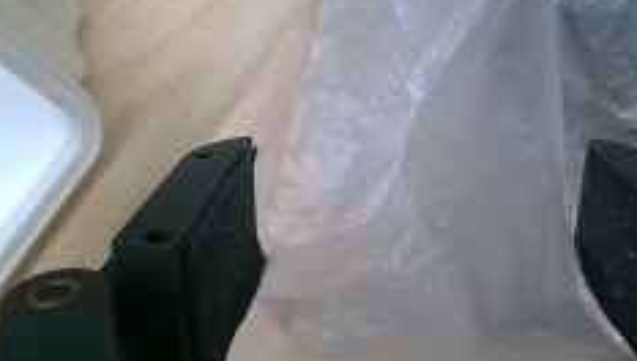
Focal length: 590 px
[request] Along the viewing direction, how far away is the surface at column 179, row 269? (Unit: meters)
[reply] 0.075 meters.
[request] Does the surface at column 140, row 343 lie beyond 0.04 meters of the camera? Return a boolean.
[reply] True
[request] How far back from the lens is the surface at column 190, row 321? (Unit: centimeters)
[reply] 7.8 centimeters.
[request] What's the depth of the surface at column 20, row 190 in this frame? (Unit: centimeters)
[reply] 18.8 centimeters.
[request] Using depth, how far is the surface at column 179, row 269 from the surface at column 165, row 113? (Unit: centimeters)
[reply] 12.1 centimeters.
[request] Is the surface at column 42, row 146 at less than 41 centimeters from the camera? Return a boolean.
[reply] True
